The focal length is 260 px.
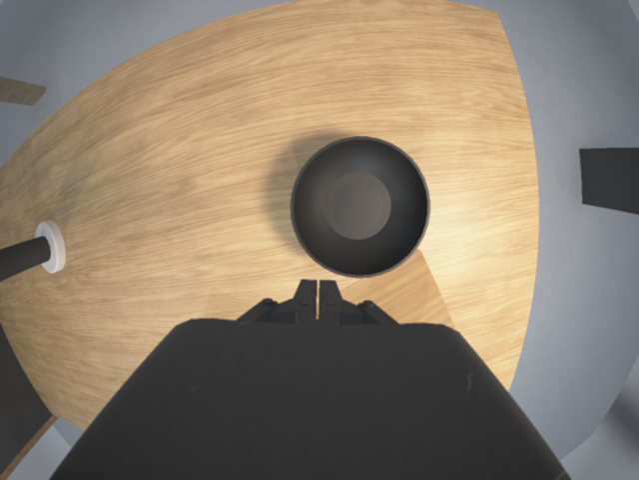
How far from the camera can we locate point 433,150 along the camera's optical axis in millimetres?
254

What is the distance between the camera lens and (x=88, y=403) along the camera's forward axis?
367mm

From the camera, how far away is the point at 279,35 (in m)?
0.225

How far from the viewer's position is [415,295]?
289mm

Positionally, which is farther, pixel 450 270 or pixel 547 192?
pixel 547 192

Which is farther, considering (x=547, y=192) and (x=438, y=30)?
(x=547, y=192)

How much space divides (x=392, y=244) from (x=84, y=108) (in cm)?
47.2

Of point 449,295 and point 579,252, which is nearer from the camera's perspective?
point 449,295

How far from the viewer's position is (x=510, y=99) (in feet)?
0.771

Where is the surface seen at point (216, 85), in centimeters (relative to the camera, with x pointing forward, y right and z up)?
(23.8, -11.6, 17.4)

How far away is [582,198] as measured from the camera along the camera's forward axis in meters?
0.905

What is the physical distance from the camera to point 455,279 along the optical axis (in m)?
0.286

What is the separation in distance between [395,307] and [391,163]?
16.6 centimetres

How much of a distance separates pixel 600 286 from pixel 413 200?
2139 mm

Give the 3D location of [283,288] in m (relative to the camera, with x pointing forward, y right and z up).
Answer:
(0.287, -0.041, -0.055)

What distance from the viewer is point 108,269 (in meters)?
0.285

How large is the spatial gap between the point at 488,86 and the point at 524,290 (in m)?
0.288

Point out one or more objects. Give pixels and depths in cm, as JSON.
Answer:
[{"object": "bowl", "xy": [359, 207], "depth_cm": 26.4}]
